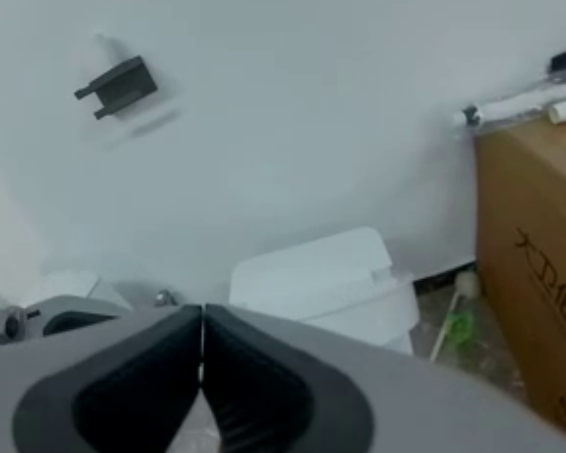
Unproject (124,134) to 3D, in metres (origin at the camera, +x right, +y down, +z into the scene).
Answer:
(-0.427, -0.244, 0.696)

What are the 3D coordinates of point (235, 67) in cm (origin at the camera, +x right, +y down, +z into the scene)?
(-9.6, -36.4, 61.3)

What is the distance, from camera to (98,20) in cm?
50.0

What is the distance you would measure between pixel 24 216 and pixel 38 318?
3.383 feet

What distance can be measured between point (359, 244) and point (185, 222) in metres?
0.507

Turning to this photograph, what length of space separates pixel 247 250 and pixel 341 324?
1.397ft

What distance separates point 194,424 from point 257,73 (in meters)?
1.187

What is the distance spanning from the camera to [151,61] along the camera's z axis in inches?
22.96

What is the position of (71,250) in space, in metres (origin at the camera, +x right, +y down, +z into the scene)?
(-0.808, 0.126, 0.974)

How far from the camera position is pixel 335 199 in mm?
852

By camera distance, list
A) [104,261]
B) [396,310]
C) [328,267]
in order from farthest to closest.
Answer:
[104,261], [328,267], [396,310]

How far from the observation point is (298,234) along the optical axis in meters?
0.925

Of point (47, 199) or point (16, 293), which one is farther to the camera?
point (16, 293)

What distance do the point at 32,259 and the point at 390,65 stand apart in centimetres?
151.3

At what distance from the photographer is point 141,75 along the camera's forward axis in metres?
0.584

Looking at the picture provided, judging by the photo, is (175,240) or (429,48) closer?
(429,48)

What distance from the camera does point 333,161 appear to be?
779 millimetres

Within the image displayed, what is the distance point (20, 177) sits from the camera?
766 millimetres

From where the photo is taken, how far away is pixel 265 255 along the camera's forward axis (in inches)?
32.88

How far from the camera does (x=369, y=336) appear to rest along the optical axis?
1.938ft

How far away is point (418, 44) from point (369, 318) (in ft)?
1.980

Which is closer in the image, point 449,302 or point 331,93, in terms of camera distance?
point 331,93

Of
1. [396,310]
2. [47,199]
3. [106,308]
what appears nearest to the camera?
[106,308]
